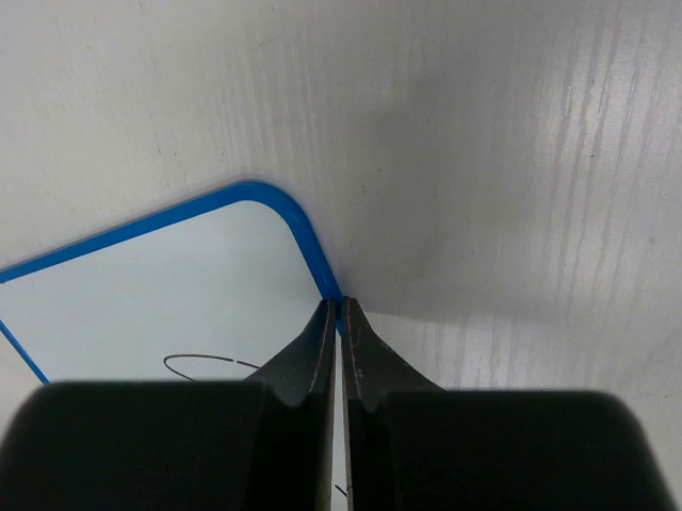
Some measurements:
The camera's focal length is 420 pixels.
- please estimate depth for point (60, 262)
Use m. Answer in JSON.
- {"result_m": 0.191}
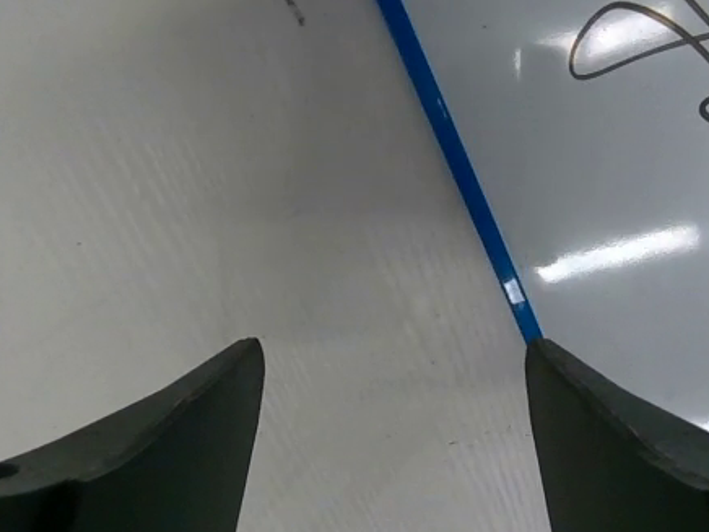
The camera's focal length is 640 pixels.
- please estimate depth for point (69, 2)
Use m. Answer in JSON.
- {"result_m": 0.177}
